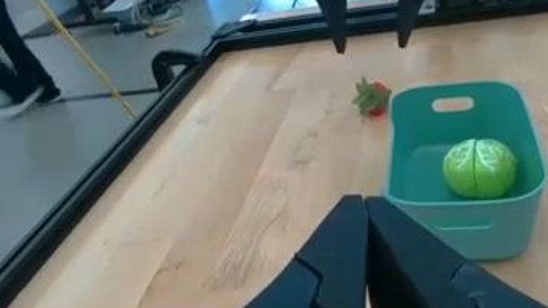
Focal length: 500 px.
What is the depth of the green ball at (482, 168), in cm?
34.7
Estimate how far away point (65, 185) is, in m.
2.158
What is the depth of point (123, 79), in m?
3.181
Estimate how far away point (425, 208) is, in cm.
30.2
